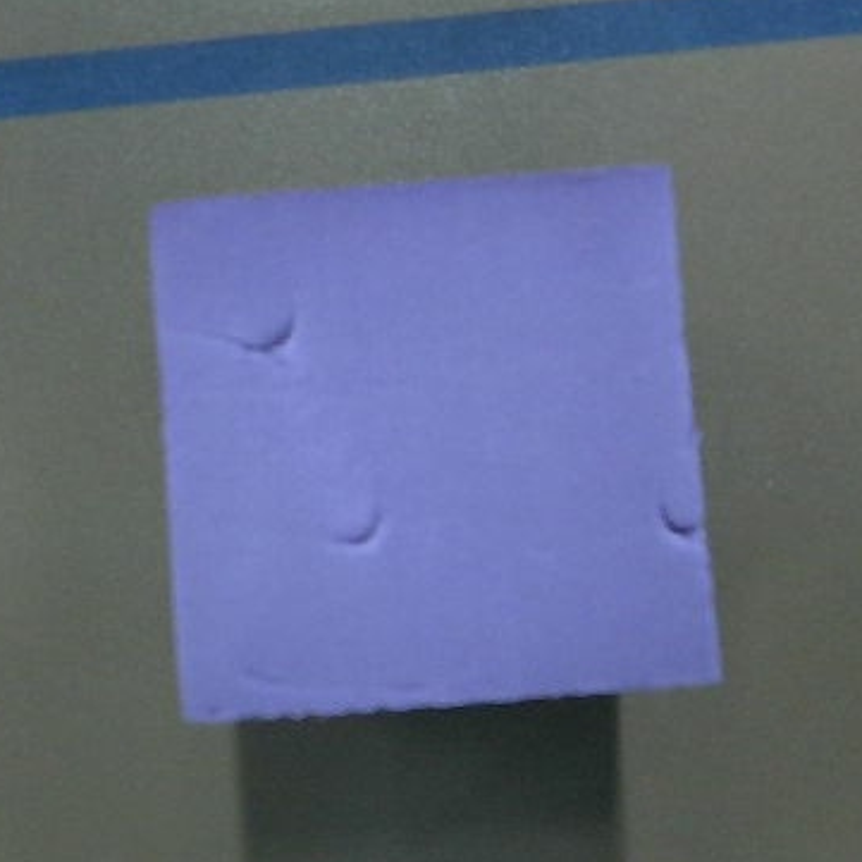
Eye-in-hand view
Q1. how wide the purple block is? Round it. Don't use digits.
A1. six centimetres

